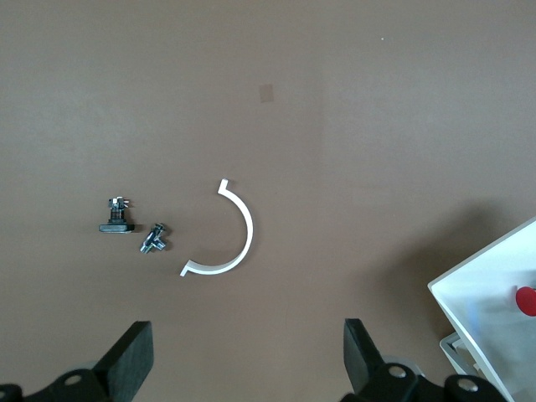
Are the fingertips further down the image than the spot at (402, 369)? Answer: no
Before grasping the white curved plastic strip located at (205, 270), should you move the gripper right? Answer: no
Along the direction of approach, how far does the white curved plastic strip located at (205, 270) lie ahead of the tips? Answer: 42 centimeters
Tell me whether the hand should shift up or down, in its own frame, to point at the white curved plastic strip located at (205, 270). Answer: down
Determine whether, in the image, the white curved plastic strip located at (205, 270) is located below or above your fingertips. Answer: above
